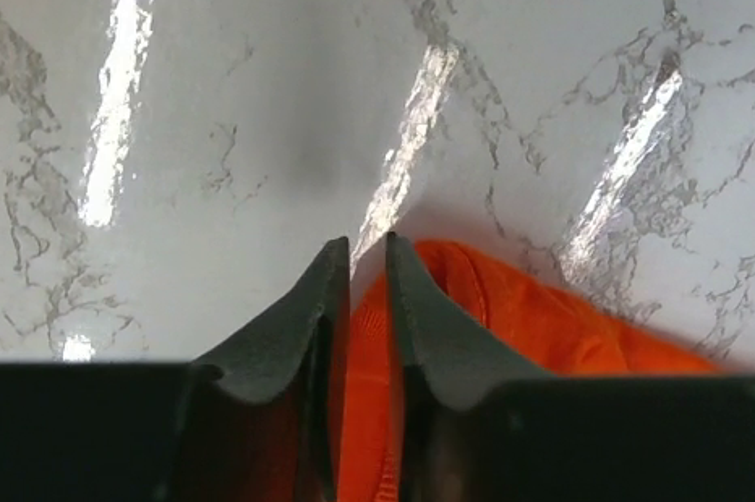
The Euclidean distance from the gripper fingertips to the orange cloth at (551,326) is 6.1 centimeters.
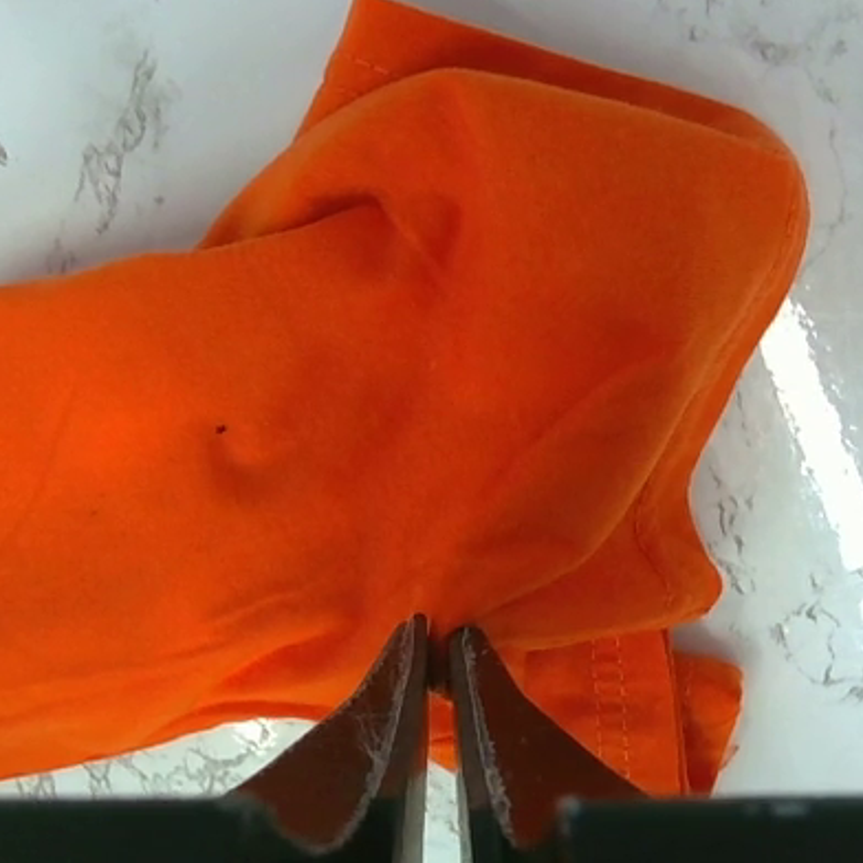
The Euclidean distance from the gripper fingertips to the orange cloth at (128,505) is 9.3 centimeters.
